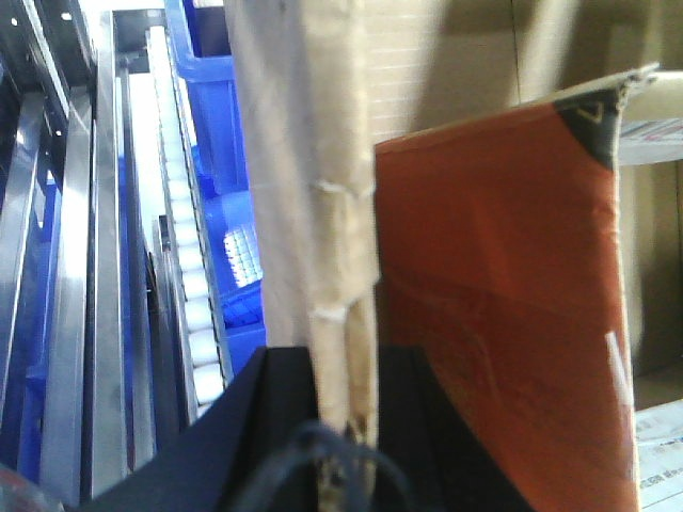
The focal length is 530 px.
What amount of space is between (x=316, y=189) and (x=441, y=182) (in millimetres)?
86

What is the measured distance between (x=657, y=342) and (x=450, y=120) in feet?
0.60

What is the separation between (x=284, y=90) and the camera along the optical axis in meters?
0.10

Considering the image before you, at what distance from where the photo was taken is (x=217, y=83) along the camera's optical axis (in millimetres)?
455

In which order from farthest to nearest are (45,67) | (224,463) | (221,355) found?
(45,67)
(221,355)
(224,463)

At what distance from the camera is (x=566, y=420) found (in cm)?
13.2

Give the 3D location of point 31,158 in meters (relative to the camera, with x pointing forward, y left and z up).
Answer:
(0.582, 0.326, 0.081)

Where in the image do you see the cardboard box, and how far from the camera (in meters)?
(305, 159), 0.088 meters

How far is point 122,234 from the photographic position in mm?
509

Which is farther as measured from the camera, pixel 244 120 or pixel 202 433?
pixel 244 120

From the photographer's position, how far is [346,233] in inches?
3.23

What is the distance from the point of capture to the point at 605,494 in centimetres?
12.8

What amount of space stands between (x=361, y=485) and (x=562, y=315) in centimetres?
7.1

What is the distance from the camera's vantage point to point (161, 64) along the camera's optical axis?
73.8cm

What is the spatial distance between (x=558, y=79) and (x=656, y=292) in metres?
0.14

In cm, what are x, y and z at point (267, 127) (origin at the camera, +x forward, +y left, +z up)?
(13.0, 1.5, 2.6)

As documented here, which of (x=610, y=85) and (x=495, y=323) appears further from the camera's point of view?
(x=495, y=323)

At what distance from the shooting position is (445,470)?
71 mm
